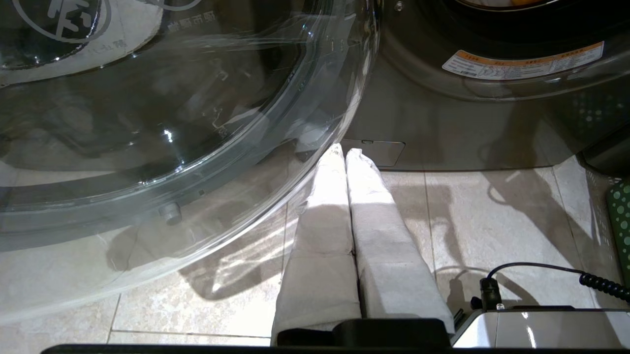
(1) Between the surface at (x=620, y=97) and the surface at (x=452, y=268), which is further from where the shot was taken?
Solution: surface at (x=452, y=268)
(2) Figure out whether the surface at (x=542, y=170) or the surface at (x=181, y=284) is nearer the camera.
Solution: surface at (x=181, y=284)
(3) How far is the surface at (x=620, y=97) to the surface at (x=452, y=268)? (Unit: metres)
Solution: 0.435
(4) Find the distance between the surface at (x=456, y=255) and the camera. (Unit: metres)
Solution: 0.714
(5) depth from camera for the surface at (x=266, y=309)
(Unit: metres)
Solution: 0.668
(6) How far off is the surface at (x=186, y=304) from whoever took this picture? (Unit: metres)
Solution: 0.671
